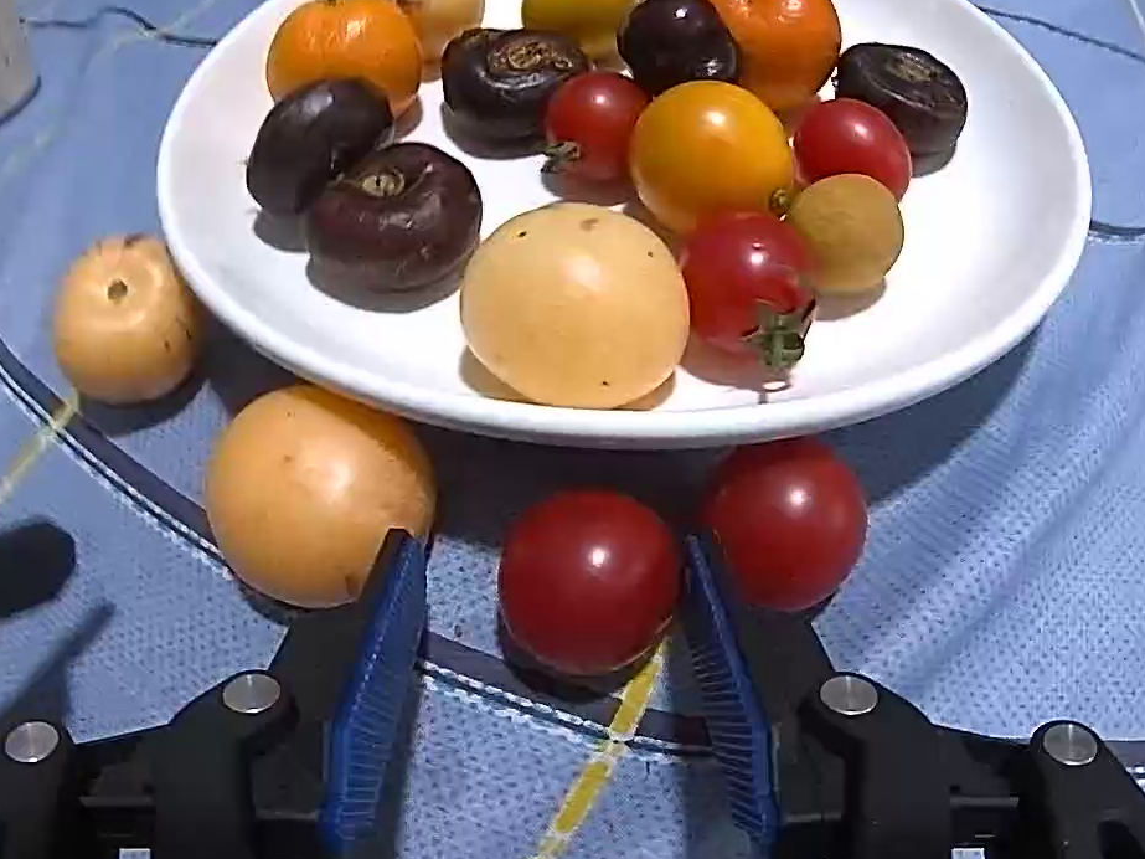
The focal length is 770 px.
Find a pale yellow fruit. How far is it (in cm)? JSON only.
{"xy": [577, 309], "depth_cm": 13.1}
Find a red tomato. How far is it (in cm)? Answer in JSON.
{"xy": [584, 566], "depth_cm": 11.3}
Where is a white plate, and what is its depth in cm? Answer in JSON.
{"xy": [997, 225], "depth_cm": 17.0}
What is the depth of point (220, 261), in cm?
15.9
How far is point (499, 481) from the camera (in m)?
0.153
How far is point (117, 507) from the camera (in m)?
0.153
